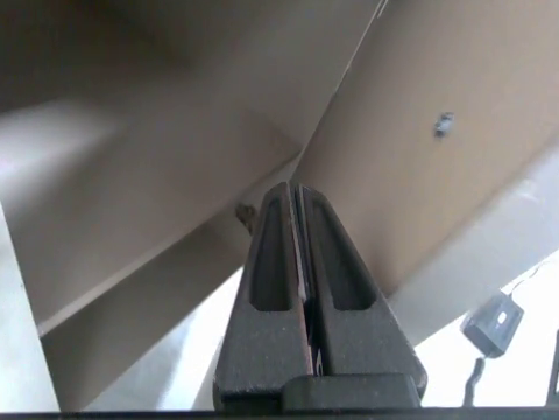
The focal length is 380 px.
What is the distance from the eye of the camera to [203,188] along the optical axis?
0.431m

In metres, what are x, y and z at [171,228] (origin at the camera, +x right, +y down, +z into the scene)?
(-0.109, 0.018, 0.378)

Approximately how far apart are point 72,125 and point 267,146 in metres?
0.240

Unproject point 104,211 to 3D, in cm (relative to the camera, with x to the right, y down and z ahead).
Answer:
(-17.0, 0.2, 36.1)

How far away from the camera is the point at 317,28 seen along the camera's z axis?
0.437 meters

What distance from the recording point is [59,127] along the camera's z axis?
408mm

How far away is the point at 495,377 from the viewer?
898mm

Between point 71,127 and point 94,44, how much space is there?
186 millimetres

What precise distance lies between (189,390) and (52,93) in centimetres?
52.3

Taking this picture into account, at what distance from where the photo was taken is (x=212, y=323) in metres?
0.750

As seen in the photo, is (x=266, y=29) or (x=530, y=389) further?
(x=530, y=389)

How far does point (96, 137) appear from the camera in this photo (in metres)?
0.419

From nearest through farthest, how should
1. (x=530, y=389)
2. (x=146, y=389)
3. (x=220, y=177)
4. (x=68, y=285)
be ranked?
1. (x=68, y=285)
2. (x=220, y=177)
3. (x=146, y=389)
4. (x=530, y=389)

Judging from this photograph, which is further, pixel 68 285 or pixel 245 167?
pixel 245 167

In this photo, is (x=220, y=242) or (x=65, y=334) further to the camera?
(x=220, y=242)

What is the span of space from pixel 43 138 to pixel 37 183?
0.067m

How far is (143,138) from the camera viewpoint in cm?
44.6

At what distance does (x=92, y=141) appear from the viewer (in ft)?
1.351

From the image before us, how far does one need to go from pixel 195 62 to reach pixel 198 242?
0.318m

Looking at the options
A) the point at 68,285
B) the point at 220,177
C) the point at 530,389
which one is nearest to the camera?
the point at 68,285

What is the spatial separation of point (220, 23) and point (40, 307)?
0.406 metres

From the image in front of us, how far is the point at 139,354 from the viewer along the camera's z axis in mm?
549

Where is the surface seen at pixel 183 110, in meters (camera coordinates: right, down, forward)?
(-0.130, -0.134, 0.508)
